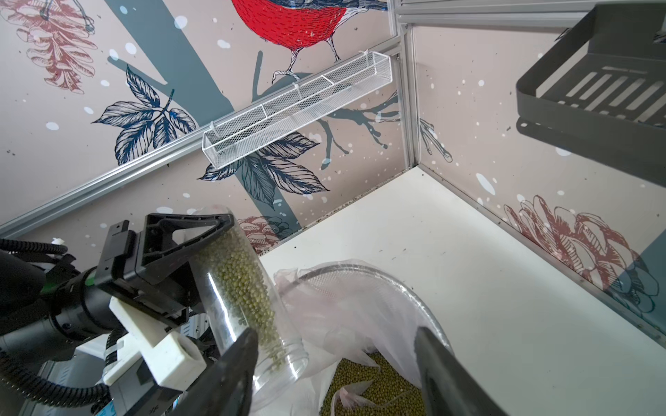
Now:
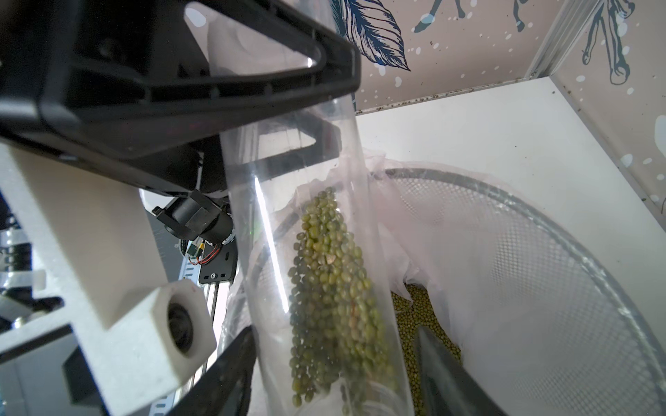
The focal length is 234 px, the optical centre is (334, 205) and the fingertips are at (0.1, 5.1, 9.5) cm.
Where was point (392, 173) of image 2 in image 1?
[305, 277]
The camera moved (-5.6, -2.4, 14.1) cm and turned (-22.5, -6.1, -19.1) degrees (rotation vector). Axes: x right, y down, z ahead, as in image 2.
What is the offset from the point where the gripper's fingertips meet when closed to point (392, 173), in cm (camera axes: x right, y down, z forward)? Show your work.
In image 1: (305, 277)
Lens distortion: small
Without the rotation = (305, 277) rotated by (22.5, 6.1, 19.1) degrees = (324, 176)
Parallax in x = 324 - 392 = -68 px
Pixels from centre = 324 - 334 = -10 px
Depth = (focal length * move right - pixels from centre * move ahead) / parallax = (234 * (-5.6) - (-10) * 14.1) / (-68) = (-1310.4 - (-141)) / (-68) = -1169.4 / (-68) = 17.2 cm
Right of the camera: about 4.3 cm
Down from the camera: about -2.2 cm
From the fingertips = (right, down, depth) - fingertips = (4.3, -2.2, 17.2) - (0.1, 5.1, 9.5) = (4.2, -7.3, 7.7) cm
Would the fingertips close on that exact spot? no
